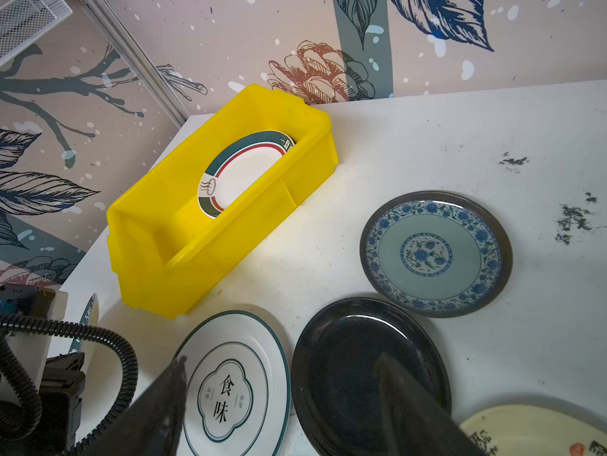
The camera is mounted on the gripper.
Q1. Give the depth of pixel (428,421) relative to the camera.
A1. 68 mm.

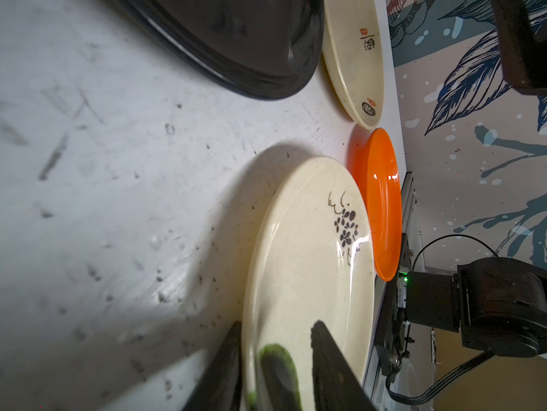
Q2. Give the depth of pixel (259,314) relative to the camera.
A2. 100 mm.

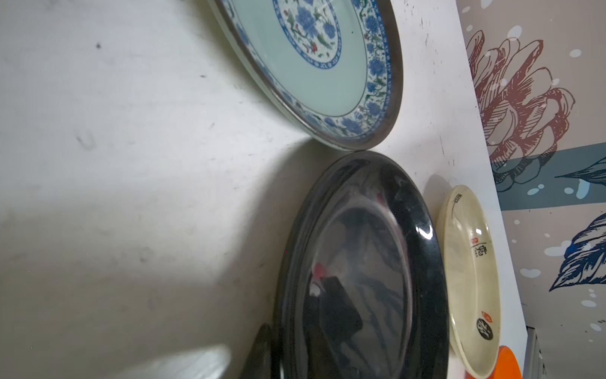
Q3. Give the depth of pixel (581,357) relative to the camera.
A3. 469 mm.

